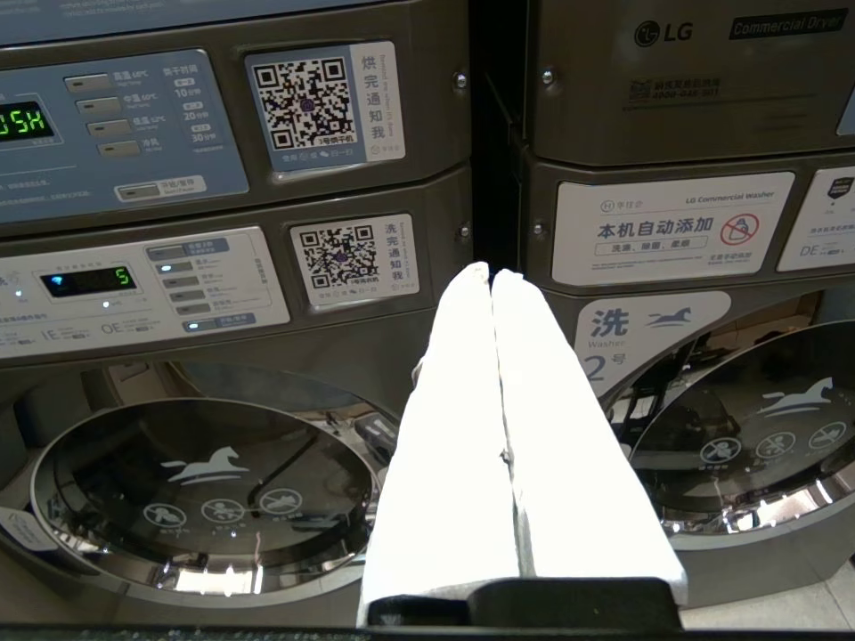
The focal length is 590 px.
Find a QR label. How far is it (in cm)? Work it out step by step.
Position in the image: (354, 252)
Edge pixels: (300, 267), (414, 252)
Size in the image = sqrt((414 - 300)**2 + (267 - 252)**2) = 115 px
Physical size ~ 10.0 cm
Depth = focal length * physical size / size in the image = 590 * 10.0 / 115 = 51.3 cm
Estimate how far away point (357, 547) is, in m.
0.85
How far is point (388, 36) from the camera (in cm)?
39.2
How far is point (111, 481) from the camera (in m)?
0.71
